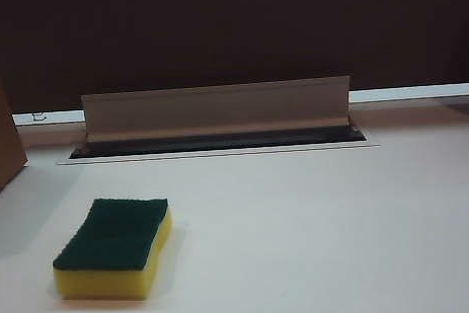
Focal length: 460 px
Jaw opening for the sponge in centimeters? Use a full sentence. The span of the sponge from edge to edge is 7.9 centimetres.
How far is the sponge from me, looking through this camera in centimeters? Use a full sentence. From the lens, the sponge is about 35.7 centimetres away.
